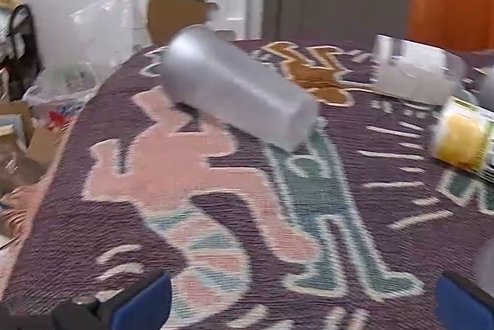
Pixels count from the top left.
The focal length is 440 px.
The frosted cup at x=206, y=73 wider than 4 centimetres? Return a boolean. True
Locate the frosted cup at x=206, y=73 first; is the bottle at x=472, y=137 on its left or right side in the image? Right
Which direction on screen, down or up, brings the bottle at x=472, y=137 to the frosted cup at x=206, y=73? Up
